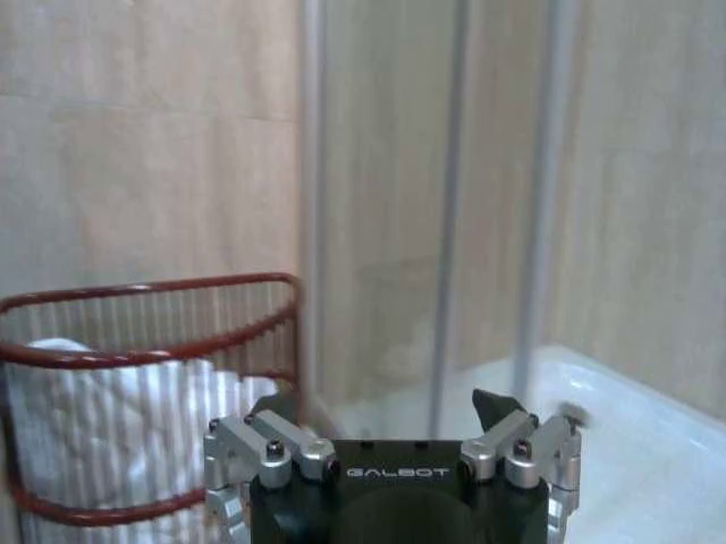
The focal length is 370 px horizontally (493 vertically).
If I'm looking through this camera, how far away is pixel (138, 178)? In centimetres, please. No need to be exact. Answer in JSON.
Answer:
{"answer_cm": 57}
depth of pixel (605, 340)
In centimetres, please. No need to be exact. Answer in JSON.
Answer:
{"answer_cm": 103}
How much extra distance from the camera does pixel (668, 377) have compared with pixel (301, 130)? In centimetres, please. No need to be exact. Answer in JSON.
Answer:
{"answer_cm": 23}
In terms of distance to the camera, which is greater: pixel (691, 110) or pixel (609, 376)? Answer in JSON.
Answer:
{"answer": "pixel (609, 376)"}
I'd like the distance from the camera to pixel (601, 295). In centimetres, please. No need to be exact. Answer in JSON.
Answer:
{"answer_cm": 102}
